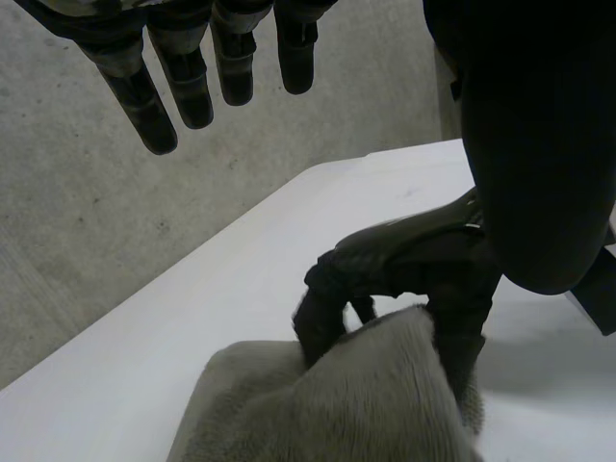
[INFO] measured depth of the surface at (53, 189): 56.8 centimeters
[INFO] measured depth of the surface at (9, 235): 52.8 centimeters
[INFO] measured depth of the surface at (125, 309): 60.7 centimeters
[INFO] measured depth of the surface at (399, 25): 135.5 centimeters
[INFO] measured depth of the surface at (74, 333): 59.0 centimeters
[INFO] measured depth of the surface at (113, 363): 46.5 centimeters
